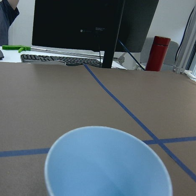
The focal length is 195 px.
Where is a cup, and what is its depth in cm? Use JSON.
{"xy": [107, 164], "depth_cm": 17.6}
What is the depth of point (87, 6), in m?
0.69
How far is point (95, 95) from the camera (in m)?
0.45
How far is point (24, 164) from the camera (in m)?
0.23
